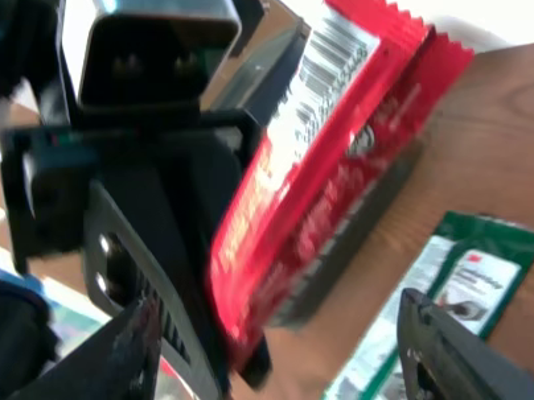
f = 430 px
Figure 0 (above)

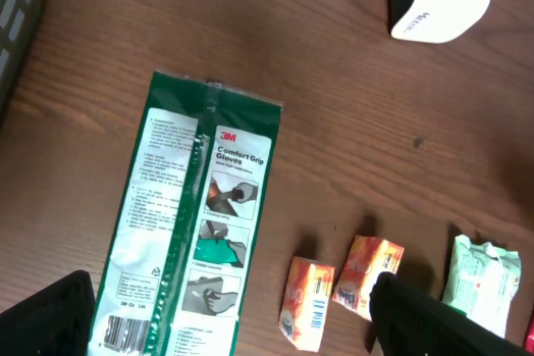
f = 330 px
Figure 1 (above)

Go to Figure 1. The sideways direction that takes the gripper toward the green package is right.
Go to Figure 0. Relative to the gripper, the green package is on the right.
